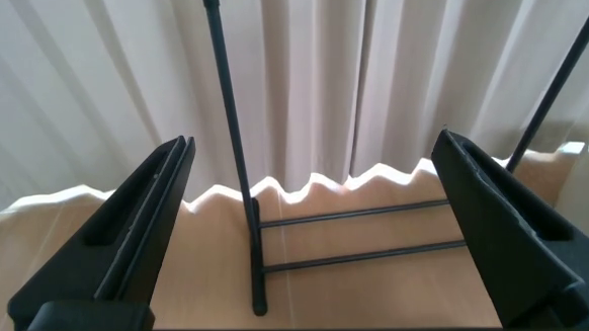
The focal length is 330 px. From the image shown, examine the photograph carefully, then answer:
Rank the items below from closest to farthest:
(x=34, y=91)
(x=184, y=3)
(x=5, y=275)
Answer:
1. (x=184, y=3)
2. (x=34, y=91)
3. (x=5, y=275)

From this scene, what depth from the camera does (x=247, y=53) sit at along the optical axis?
2.902 feet

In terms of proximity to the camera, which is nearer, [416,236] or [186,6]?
[186,6]

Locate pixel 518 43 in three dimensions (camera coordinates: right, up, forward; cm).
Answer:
(68.9, 37.7, 100.9)

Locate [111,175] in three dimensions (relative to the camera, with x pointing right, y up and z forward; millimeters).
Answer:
(-667, -36, 1189)

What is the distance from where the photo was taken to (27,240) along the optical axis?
45.64 inches

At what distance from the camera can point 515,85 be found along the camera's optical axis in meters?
1.105

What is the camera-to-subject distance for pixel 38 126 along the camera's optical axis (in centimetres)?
100.6

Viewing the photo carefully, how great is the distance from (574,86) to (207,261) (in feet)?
4.452

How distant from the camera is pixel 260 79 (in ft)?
3.106

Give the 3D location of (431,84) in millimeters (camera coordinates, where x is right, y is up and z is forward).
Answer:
(424, 252, 1020)

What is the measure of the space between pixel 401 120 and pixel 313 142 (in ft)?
1.010

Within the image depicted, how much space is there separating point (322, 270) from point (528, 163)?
37.58 inches

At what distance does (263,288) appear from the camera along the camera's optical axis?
0.992 m

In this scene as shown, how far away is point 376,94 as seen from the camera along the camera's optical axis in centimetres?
101.7

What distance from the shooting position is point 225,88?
0.666 metres

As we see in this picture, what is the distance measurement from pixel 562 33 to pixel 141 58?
47.28 inches

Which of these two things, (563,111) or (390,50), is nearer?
(390,50)

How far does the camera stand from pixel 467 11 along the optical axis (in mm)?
913

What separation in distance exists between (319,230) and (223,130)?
469 millimetres

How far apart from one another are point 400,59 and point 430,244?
1.964 ft

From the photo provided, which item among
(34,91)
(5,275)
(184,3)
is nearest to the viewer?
(184,3)

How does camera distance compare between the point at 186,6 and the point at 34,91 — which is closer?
the point at 186,6
